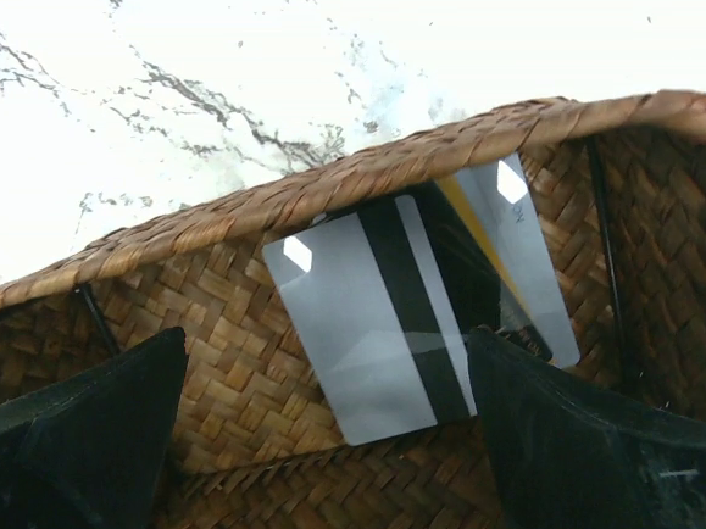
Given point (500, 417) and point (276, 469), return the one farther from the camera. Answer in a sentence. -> Looking at point (500, 417) and point (276, 469), the one further back is point (276, 469).
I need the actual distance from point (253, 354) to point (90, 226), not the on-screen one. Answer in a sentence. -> Taking depth into account, point (253, 354) and point (90, 226) are 7.7 cm apart.
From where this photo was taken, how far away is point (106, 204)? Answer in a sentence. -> The photo places point (106, 204) at a depth of 17.3 cm.
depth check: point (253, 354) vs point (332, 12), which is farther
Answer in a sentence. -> Of point (253, 354) and point (332, 12), the one with the larger depth is point (253, 354).
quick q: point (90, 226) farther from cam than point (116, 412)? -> yes
